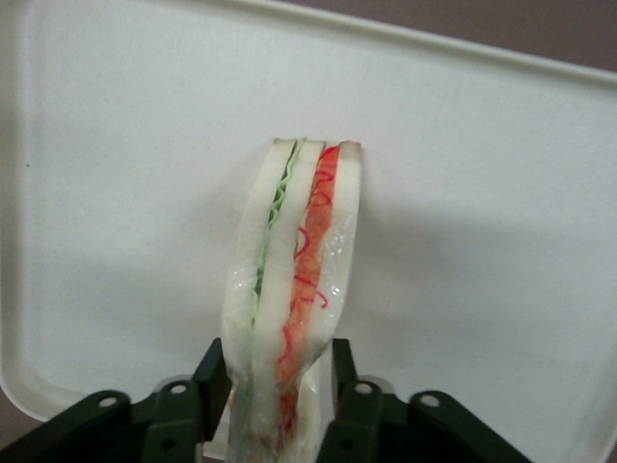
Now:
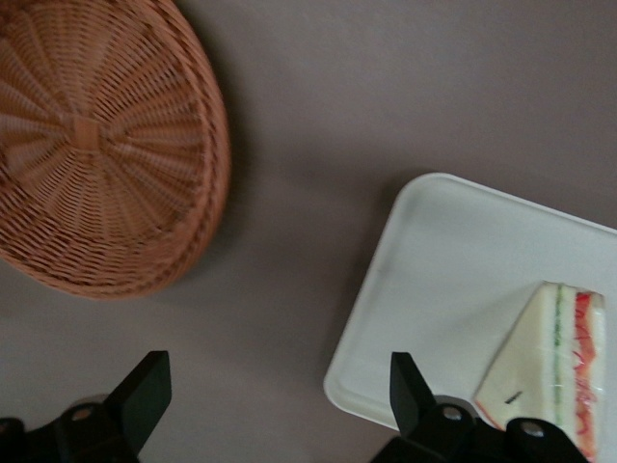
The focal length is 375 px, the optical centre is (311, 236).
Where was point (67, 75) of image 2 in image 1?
out of view
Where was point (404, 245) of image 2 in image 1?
[51, 108]
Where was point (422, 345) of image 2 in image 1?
[134, 282]
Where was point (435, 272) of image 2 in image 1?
[112, 149]
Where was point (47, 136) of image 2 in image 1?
out of view
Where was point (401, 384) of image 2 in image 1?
on the gripper
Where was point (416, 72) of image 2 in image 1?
out of view
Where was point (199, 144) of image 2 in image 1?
out of view
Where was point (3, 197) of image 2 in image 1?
out of view
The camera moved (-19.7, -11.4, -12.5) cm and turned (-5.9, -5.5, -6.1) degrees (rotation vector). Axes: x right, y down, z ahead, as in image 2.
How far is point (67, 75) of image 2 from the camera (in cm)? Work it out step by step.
In image 1: out of view, so can't triangulate
Depth by eye ≈ 32.2 cm
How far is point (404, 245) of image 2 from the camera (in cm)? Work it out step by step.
In image 1: (51, 108)
Lens distortion: small
Without the rotation = (51, 108) rotated by (5.9, 5.5, 6.1) degrees = (108, 47)
Parallax in x = 108 - 404 = -296 px
Pixels from centre = 108 - 311 = -203 px
Depth = (focal length × move right - pixels from centre × move ahead) / parallax = (375 × (-19.7) - (-203) × (-12.5)) / (-296) = (-7387.5 - 2537.5) / (-296) = -9925 / (-296) = 33.5 cm
